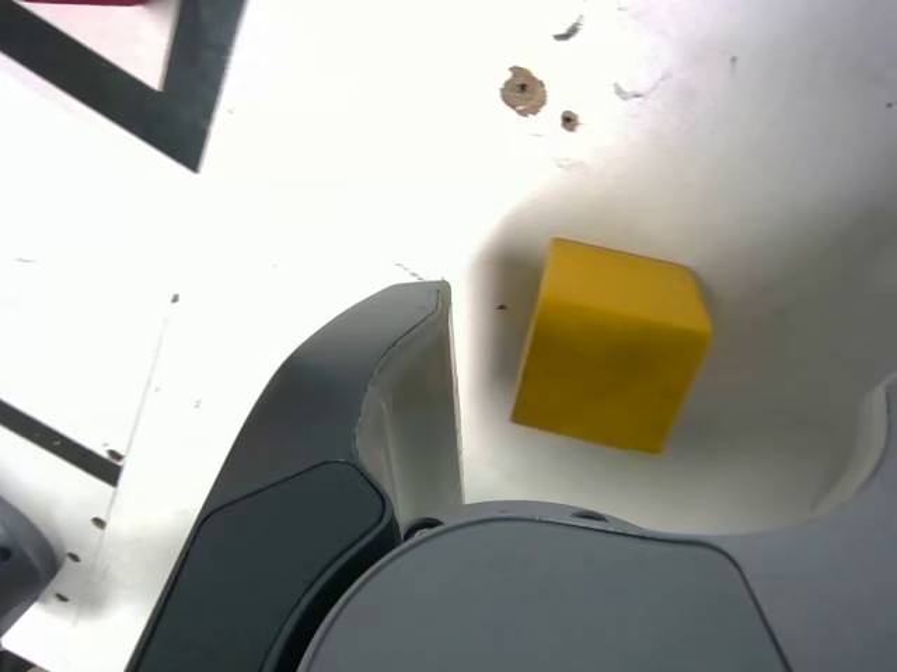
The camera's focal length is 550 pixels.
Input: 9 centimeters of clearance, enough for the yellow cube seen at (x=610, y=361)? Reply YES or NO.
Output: YES.
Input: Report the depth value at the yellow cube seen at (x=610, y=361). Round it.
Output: 13 centimeters.
